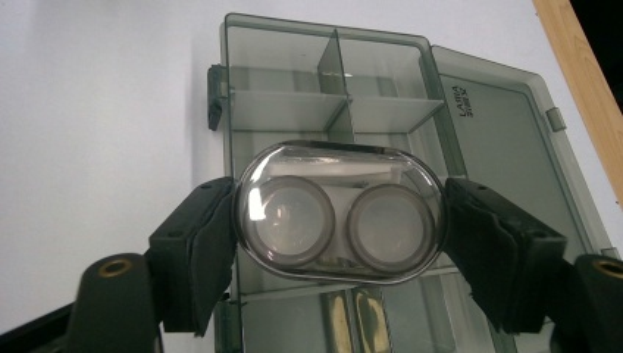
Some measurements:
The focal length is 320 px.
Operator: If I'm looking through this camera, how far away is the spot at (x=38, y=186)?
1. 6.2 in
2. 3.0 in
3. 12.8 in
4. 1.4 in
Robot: 1
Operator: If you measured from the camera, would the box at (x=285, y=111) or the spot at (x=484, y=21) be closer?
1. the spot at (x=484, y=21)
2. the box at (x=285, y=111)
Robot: 2
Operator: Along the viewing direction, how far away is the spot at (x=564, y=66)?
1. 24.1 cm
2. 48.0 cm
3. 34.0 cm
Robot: 3
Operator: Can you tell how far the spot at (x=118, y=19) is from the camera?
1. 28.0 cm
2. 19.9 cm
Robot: 2
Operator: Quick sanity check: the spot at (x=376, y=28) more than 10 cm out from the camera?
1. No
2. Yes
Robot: 2
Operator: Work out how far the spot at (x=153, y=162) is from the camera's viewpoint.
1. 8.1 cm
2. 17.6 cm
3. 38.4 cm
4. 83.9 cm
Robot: 2
